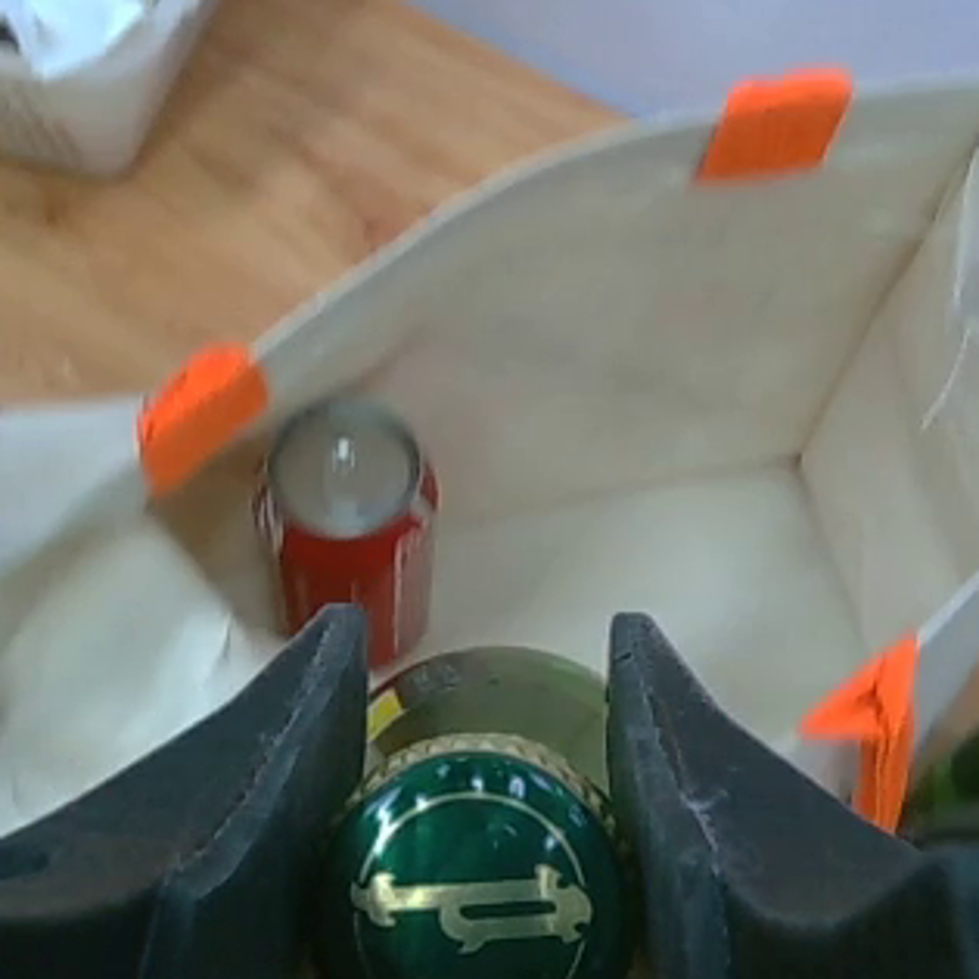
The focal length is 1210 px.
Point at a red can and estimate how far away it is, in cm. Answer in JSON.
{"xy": [346, 523], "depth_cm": 36.8}
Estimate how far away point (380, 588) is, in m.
0.40
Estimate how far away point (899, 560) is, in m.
0.46
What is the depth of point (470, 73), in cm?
68.6
